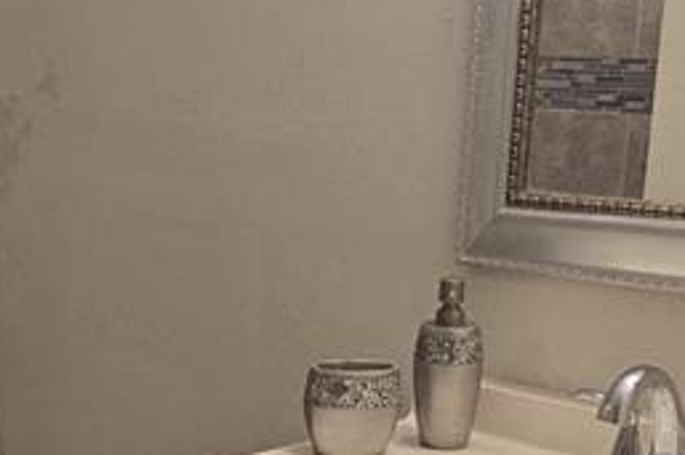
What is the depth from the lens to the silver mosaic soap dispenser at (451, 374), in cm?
149.5
